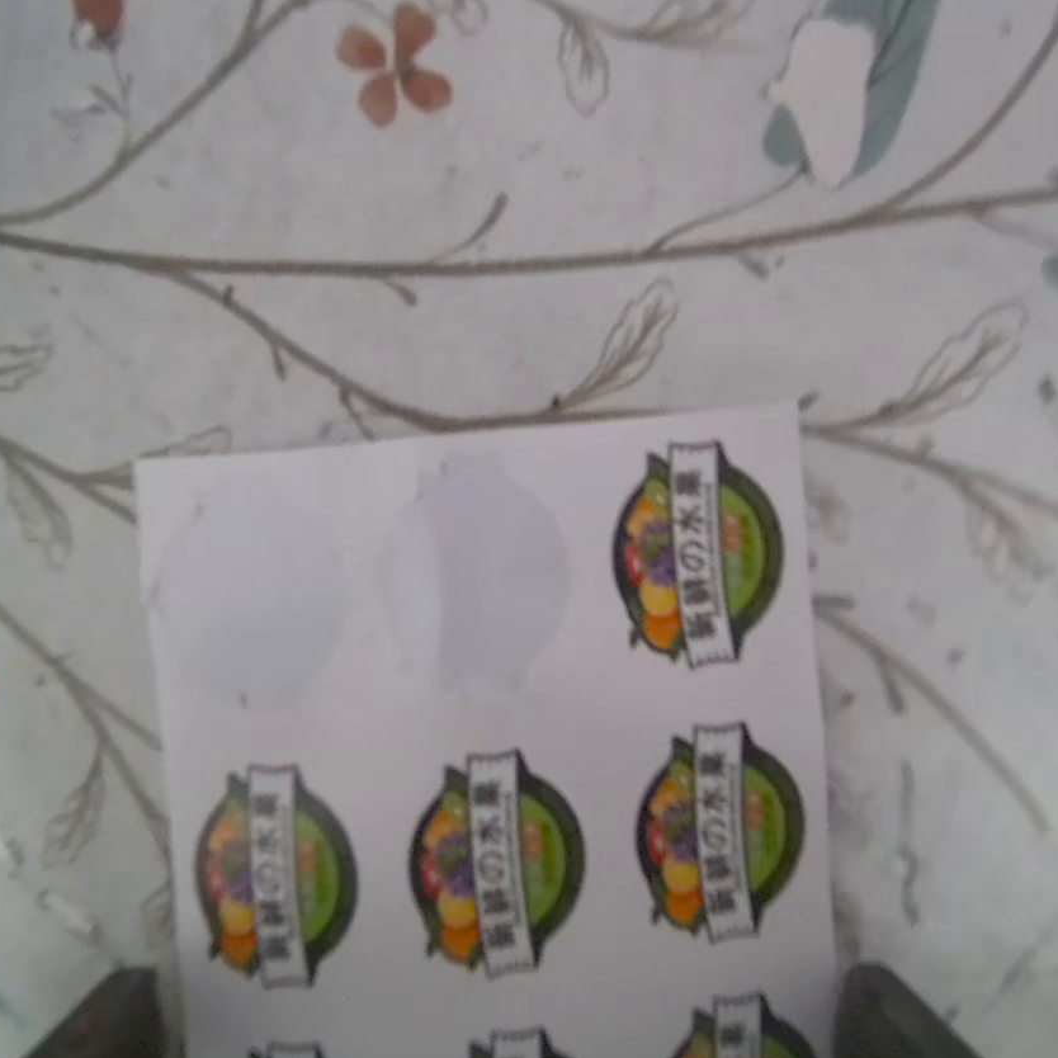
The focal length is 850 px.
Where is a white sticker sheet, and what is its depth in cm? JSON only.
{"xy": [478, 803], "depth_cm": 9.3}
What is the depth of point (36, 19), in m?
0.09
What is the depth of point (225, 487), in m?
0.09
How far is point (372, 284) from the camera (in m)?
0.09
